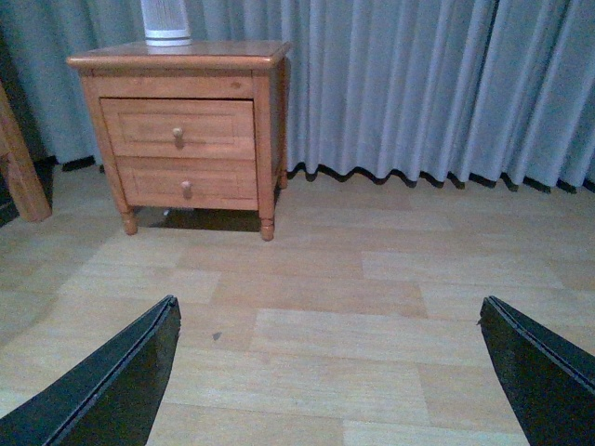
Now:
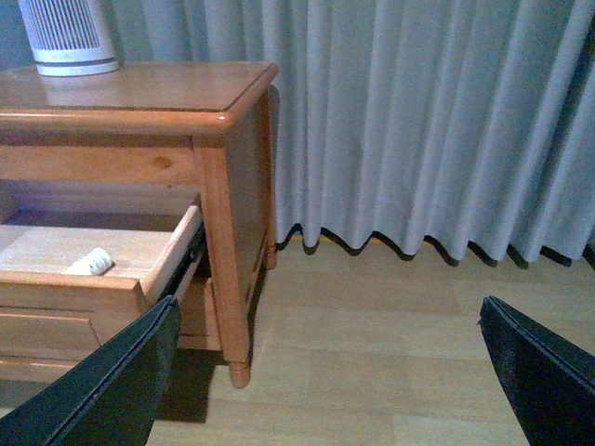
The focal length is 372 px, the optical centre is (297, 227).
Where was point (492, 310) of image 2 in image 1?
on the gripper
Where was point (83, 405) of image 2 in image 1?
on the gripper
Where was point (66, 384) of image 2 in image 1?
on the gripper
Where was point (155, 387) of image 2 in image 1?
on the gripper
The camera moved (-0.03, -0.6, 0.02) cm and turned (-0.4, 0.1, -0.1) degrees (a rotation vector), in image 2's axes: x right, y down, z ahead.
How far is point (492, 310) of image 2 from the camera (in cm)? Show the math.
Match in image 1: it moves with the camera, so can't triangulate
Depth by eye ≈ 9.6 cm
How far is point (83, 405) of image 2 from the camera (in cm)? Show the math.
Match in image 1: it moves with the camera, so can't triangulate
Depth by eye ≈ 6.3 cm
